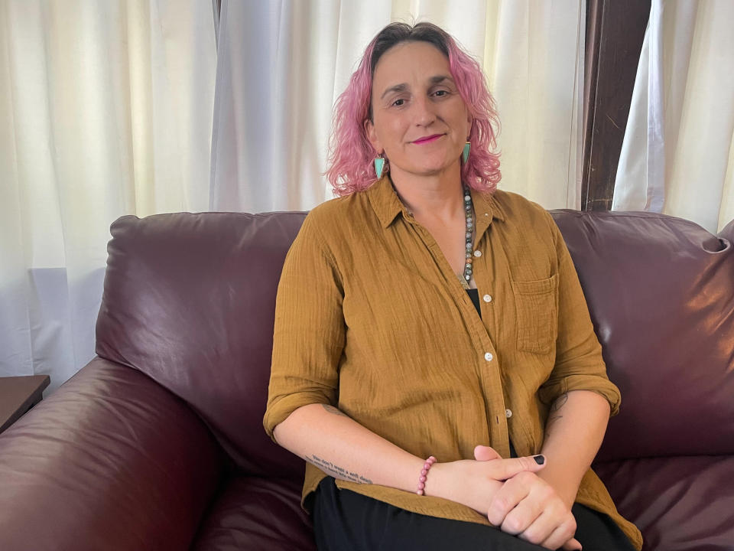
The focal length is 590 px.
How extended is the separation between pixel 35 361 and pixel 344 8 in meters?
1.35

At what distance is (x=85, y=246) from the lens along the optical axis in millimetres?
1681

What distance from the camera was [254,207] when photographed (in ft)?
5.66

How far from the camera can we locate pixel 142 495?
1003 mm

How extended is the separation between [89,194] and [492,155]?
1.11 meters

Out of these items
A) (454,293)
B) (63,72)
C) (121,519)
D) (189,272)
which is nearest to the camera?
(121,519)

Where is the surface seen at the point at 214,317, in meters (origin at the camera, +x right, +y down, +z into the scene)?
(-0.34, 0.09, 1.31)

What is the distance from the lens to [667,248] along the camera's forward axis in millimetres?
1435

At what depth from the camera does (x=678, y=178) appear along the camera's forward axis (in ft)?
6.20

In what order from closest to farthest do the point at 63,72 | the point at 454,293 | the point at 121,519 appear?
the point at 121,519 < the point at 454,293 < the point at 63,72

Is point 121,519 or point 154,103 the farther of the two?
point 154,103

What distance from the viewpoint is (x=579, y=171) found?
183cm

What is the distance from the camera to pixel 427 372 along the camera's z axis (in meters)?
1.09

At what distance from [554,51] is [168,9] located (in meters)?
1.10

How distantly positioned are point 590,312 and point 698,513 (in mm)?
462

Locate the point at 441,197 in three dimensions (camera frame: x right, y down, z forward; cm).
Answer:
(16, -16, 126)

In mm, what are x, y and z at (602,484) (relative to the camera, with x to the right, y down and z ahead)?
(470, 417, 1180)

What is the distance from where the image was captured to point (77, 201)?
1661mm

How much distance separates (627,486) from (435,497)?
0.59 meters

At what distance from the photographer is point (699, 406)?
1375mm

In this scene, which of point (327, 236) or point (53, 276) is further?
point (53, 276)

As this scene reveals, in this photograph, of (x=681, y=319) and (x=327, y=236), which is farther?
(x=681, y=319)

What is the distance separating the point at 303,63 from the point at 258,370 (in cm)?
90
